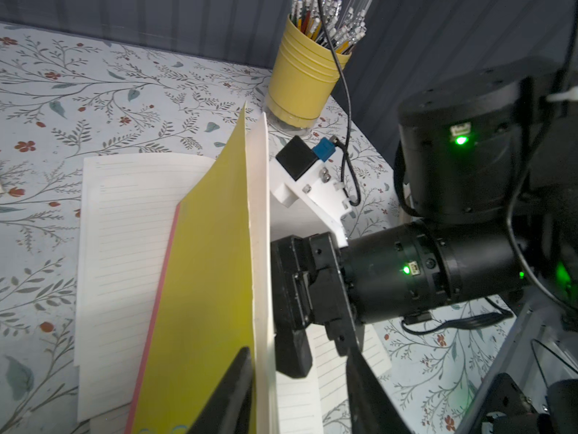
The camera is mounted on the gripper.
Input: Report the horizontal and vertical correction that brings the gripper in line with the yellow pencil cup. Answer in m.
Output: 0.010 right, 0.098 up
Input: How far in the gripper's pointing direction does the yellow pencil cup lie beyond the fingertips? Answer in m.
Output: 0.392
